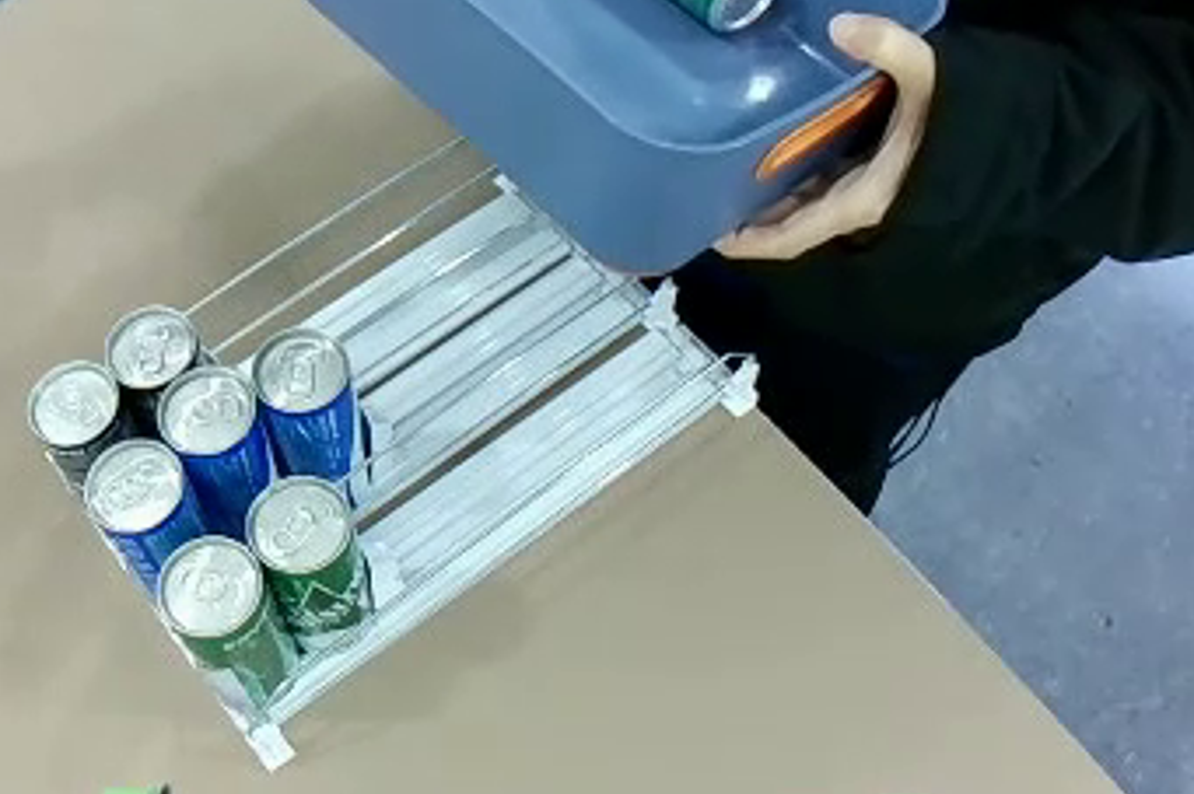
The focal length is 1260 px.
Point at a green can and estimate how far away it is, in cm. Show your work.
Location: (299, 522)
Endpoints: (267, 572), (356, 542)
Size in the image = sqrt((356 - 267)^2 + (572 - 542)^2) = 94 px
Actual size ≈ 4.6 cm
Depth = focal length * actual size / size in the image = 1260 * 4.6 / 94 = 61.7 cm
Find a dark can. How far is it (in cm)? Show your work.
Location: (141, 505)
Endpoints: (107, 455), (180, 545)
Size in the image = sqrt((180 - 107)^2 + (545 - 455)^2) = 116 px
Actual size ≈ 6.0 cm
Depth = focal length * actual size / size in the image = 1260 * 6.0 / 116 = 65.2 cm
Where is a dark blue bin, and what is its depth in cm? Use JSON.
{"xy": [561, 92], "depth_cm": 49.1}
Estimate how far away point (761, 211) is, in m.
0.553
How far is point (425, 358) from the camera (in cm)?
80.7
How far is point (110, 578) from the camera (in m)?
0.747
